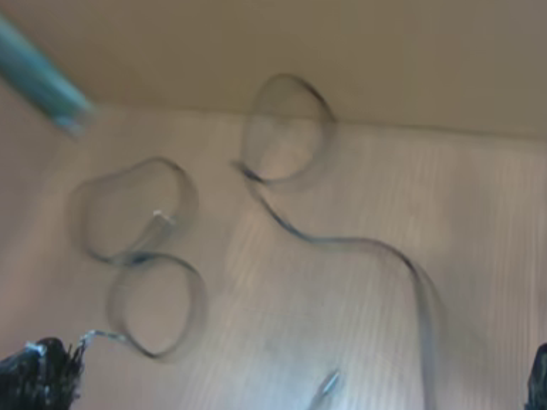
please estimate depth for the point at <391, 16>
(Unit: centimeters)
The depth is 44.8 centimeters.

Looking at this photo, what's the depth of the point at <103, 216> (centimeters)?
Roughly 70.9 centimeters.

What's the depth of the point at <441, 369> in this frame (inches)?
19.1 inches from the camera.

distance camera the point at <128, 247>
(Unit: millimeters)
The depth is 671 millimeters.

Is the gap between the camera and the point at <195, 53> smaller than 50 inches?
yep

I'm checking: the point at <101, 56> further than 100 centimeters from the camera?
nope

